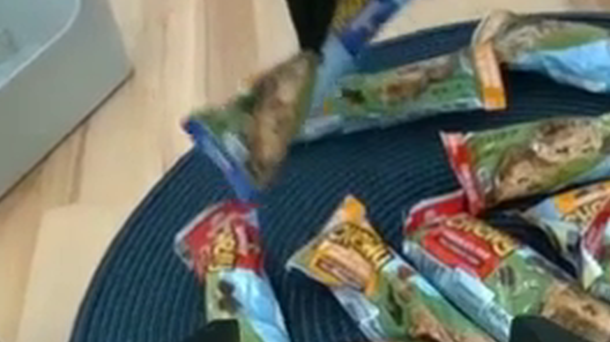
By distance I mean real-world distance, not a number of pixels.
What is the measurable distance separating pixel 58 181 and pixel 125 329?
0.448 feet

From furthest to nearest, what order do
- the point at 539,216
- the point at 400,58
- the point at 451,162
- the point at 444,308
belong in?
the point at 400,58 > the point at 451,162 > the point at 539,216 > the point at 444,308

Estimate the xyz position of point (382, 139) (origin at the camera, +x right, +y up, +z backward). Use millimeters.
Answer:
(40, 16, -387)

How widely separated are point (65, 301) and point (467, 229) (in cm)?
19.6

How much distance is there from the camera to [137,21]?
56.0 centimetres

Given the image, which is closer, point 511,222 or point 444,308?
point 444,308

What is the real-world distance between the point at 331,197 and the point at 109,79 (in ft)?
0.65

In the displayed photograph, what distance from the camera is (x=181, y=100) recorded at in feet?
1.53

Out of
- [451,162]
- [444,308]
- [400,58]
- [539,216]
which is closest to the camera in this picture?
[444,308]

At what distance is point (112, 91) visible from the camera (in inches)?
19.39

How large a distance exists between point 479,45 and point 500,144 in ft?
0.28

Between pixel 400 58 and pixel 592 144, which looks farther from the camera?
pixel 400 58

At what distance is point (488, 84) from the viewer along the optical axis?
0.37m

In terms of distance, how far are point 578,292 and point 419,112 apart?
0.14 meters

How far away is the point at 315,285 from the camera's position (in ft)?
1.07

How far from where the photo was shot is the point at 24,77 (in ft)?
1.41

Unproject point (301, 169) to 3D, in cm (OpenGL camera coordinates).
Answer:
(-0.2, 0.0, -38.6)

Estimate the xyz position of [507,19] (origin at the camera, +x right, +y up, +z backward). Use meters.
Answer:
(0.109, 0.081, -0.409)

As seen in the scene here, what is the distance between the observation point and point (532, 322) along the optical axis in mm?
102

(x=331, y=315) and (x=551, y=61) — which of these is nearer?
(x=331, y=315)

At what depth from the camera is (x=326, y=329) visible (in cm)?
30.7

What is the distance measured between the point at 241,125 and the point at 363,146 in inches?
3.67

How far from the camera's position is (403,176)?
36.2cm
